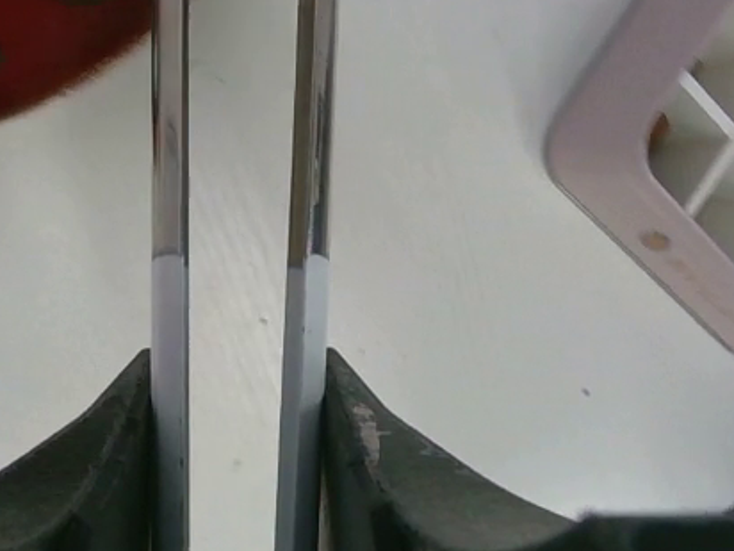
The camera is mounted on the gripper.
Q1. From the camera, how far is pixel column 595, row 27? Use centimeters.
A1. 36.5 cm or so.

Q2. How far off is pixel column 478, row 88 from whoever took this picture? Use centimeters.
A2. I'd estimate 34.2 cm.

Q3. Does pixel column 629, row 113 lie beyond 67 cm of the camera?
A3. No

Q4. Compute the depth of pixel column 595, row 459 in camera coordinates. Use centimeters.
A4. Approximately 39.9 cm.

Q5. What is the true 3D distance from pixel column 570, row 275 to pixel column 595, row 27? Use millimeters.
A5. Straight line: 113 mm.

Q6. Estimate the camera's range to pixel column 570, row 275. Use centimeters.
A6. Roughly 37.7 cm from the viewpoint.

